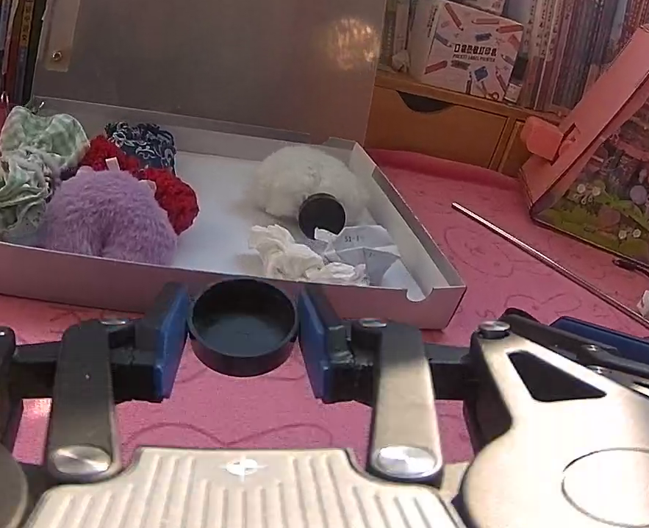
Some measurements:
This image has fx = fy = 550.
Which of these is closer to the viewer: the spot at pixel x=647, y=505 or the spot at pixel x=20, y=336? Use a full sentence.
Of the spot at pixel x=647, y=505 and the spot at pixel x=20, y=336, the shallower in depth is the spot at pixel x=647, y=505.
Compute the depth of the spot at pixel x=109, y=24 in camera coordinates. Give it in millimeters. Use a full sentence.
The z-distance from the camera to the spot at pixel x=109, y=24 is 418 mm.
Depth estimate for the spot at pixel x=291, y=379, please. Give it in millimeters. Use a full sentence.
From the lens, the spot at pixel x=291, y=379 is about 281 mm away.
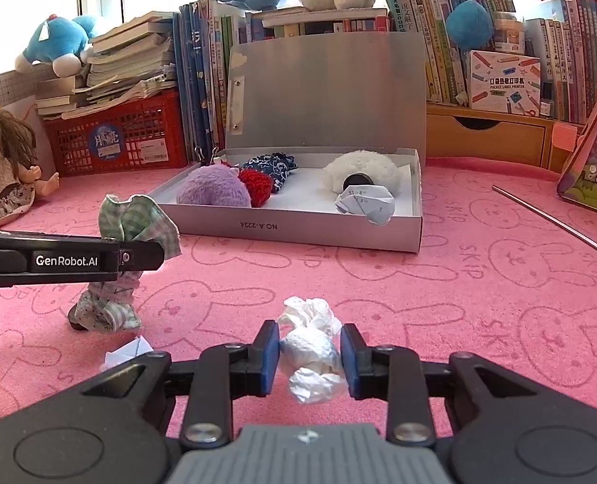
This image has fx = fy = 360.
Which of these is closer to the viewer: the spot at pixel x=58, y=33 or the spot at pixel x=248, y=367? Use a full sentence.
Of the spot at pixel x=58, y=33 and the spot at pixel x=248, y=367, the shallower in depth is the spot at pixel x=248, y=367.
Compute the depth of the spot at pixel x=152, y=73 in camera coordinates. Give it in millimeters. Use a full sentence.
The z-distance from the camera to the spot at pixel x=152, y=73 is 518 mm.
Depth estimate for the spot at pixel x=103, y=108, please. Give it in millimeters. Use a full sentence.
From the lens, the spot at pixel x=103, y=108 is about 502 mm away.
